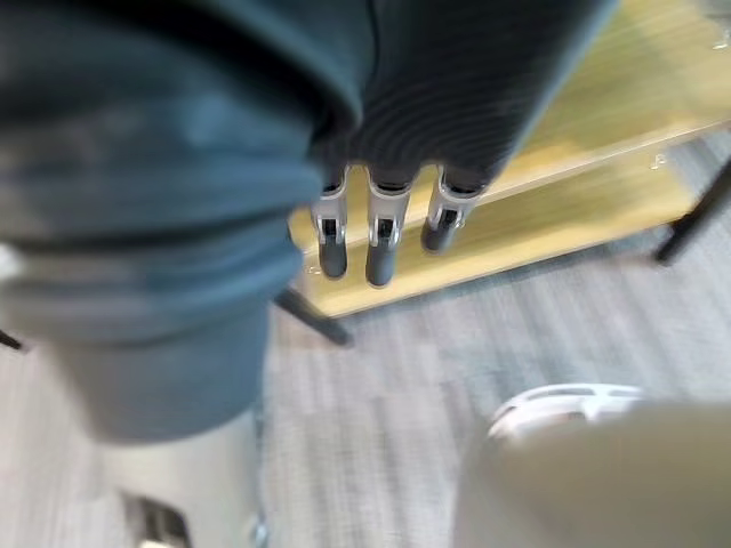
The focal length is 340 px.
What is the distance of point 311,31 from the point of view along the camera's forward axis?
0.124ft

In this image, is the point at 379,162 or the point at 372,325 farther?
the point at 372,325

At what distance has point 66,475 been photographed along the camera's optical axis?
76.7 cm

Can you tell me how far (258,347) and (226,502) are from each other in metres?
0.027

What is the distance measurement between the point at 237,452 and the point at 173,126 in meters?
0.053

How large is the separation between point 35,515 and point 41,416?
23.5cm

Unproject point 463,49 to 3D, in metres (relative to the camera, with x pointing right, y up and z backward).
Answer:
(0.015, 0.033, -0.048)

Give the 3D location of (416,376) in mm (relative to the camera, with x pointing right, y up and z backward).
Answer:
(104, -154, -589)

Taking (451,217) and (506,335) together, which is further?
(506,335)

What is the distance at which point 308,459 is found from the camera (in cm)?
60.0

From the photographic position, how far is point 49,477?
30.87 inches

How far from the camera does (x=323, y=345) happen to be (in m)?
0.671

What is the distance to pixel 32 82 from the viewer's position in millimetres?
34

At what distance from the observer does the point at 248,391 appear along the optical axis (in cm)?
6.2

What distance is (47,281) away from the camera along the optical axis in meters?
0.045

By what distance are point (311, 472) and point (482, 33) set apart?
656 mm

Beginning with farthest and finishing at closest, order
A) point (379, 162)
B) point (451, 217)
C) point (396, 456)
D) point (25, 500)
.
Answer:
point (25, 500)
point (396, 456)
point (451, 217)
point (379, 162)
